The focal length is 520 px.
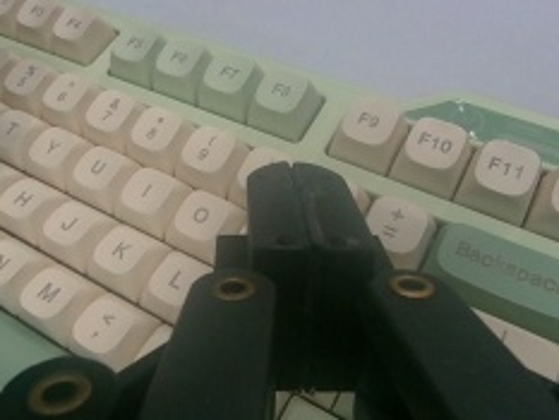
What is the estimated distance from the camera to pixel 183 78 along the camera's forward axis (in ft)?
0.544

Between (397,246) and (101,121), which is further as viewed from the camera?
(101,121)

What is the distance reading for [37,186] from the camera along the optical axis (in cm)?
15.3

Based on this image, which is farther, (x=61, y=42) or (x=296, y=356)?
(x=61, y=42)

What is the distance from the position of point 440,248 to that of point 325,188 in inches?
1.76

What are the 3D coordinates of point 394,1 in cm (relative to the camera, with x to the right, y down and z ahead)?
(5.3, -9.6, 24.3)

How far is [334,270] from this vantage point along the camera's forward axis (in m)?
0.080

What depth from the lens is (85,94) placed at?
16.7 centimetres

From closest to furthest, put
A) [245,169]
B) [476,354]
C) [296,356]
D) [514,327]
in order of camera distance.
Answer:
[476,354] < [296,356] < [514,327] < [245,169]

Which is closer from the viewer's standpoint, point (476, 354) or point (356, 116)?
point (476, 354)

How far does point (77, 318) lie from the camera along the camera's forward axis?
5.08 inches

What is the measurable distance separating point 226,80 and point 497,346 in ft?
0.399

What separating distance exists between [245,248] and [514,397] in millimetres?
47

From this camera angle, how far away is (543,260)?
0.409 ft

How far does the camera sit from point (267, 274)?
0.080 metres

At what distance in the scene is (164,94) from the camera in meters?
0.173

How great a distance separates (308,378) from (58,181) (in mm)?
108

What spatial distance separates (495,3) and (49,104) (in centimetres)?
19.4

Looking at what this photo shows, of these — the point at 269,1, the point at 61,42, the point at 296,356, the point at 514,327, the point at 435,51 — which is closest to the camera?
the point at 296,356

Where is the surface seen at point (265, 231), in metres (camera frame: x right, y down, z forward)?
(-0.002, 0.003, 0.083)

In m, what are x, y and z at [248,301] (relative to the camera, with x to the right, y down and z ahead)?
(-0.004, 0.012, 0.071)

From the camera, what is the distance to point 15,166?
162mm

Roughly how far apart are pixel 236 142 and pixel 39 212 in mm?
60
